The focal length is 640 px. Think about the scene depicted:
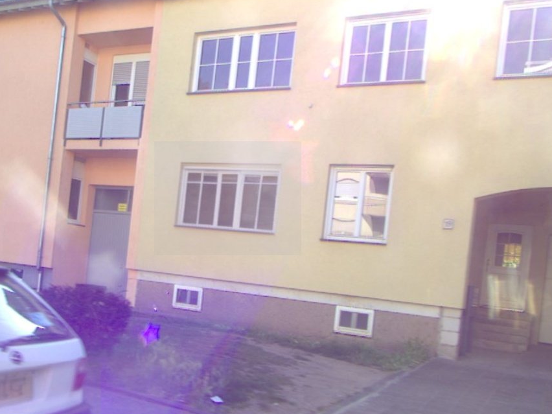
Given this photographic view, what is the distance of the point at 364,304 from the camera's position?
521 inches

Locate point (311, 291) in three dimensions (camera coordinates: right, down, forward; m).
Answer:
(0.71, 1.70, 13.54)

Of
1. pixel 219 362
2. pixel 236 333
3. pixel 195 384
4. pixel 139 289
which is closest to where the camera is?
pixel 195 384

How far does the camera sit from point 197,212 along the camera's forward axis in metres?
17.2

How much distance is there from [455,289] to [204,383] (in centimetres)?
686

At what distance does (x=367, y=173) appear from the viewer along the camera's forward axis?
13.7 metres

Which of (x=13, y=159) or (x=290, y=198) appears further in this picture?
(x=13, y=159)

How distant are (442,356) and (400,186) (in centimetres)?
325

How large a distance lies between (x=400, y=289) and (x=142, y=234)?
246 inches

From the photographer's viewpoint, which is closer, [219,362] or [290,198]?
[219,362]

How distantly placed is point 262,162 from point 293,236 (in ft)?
5.77

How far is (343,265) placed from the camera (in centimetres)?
1339

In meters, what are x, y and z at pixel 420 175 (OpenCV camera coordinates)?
(2.71, -0.55, 13.06)

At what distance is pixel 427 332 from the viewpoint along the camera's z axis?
12710 millimetres

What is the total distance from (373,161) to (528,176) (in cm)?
277

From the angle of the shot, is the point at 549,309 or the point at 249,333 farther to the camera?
the point at 549,309

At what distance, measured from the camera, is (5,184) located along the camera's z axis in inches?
684

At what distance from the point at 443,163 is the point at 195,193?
6.88 metres

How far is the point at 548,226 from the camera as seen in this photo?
17222 millimetres

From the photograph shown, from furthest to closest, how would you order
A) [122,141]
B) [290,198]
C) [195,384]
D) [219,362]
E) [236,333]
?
[122,141]
[290,198]
[236,333]
[219,362]
[195,384]

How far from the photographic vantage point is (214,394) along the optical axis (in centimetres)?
685

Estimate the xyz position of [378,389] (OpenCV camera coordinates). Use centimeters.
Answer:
(136, 239, 877)

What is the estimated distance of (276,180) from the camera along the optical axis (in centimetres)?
1448
